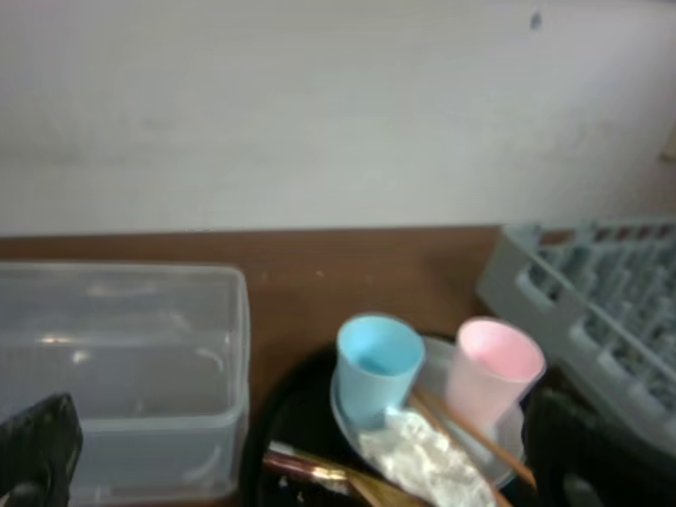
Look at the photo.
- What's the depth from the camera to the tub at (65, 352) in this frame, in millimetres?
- Somewhere near 459 millimetres.
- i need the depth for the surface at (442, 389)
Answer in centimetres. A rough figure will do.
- It's roughly 49 centimetres from the lens.
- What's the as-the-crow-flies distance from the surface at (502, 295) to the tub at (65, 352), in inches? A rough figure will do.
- The distance is about 21 inches.
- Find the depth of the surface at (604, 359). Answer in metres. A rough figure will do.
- I'd estimate 0.48 metres.
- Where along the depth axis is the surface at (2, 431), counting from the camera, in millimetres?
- Around 69 millimetres.
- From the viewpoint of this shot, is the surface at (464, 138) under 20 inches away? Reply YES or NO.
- NO
